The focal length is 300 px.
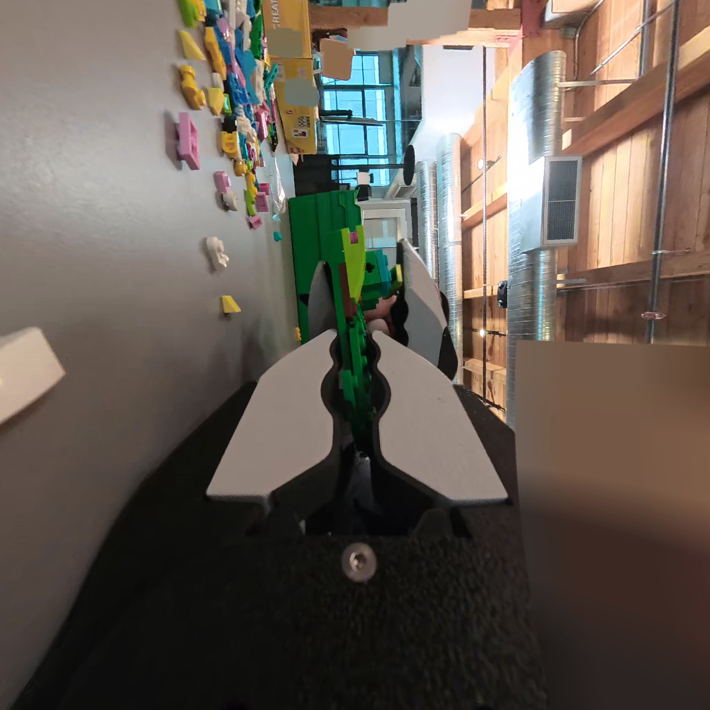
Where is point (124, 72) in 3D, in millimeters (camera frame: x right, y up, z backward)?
(-61, 74, -78)

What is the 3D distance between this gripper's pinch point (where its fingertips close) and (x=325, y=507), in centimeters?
13.9

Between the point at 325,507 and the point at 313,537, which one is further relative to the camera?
the point at 325,507

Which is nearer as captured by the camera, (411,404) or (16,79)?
(16,79)

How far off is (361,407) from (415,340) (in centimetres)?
6.7

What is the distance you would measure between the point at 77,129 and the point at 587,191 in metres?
4.078

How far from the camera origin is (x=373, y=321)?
187mm

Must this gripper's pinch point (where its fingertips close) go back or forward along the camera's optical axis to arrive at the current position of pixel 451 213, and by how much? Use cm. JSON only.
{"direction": "forward", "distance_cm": 468.9}

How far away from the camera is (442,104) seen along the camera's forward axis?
4266mm

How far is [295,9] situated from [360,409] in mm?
552

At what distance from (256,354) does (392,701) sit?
0.182m

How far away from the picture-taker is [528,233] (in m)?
2.604

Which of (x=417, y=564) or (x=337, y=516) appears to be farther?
(x=337, y=516)

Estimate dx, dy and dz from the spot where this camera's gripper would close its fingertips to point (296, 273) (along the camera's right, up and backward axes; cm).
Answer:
(-10.8, 14.2, -40.4)

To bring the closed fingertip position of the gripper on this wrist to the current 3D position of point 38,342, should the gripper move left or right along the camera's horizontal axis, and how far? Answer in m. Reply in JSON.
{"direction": "left", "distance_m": 0.046}

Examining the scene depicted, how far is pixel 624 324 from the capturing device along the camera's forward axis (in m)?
2.678

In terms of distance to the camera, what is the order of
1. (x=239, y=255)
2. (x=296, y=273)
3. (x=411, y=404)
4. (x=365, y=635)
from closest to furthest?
1. (x=365, y=635)
2. (x=411, y=404)
3. (x=239, y=255)
4. (x=296, y=273)

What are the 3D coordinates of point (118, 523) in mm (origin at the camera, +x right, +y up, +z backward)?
(-50, -36, -63)

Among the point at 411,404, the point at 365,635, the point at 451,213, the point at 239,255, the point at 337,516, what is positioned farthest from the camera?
the point at 451,213

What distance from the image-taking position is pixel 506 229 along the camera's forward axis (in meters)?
4.286

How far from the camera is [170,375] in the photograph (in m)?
0.089

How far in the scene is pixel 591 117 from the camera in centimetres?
247.9

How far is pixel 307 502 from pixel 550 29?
186.38 inches

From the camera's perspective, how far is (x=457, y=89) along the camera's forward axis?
422.8 cm

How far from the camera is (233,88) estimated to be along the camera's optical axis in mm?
167

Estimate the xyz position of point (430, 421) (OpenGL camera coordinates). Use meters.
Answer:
(0.021, -0.018, -0.082)

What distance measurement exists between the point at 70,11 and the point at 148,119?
2.7 centimetres
